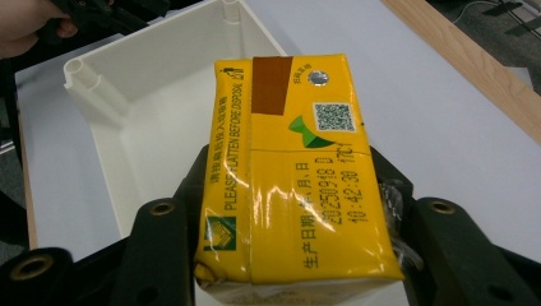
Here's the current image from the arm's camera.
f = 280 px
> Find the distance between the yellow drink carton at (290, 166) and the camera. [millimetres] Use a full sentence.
The yellow drink carton at (290, 166) sits 74 millimetres from the camera.
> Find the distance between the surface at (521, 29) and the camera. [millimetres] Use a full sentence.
The surface at (521, 29) sits 1202 millimetres from the camera.
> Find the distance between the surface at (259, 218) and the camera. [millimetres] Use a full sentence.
The surface at (259, 218) sits 68 millimetres from the camera.
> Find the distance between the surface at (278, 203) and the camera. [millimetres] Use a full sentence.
The surface at (278, 203) sits 70 millimetres from the camera.
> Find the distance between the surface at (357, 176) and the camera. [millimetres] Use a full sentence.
The surface at (357, 176) sits 73 millimetres from the camera.
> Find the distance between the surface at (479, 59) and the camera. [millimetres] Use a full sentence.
The surface at (479, 59) sits 339 millimetres from the camera.
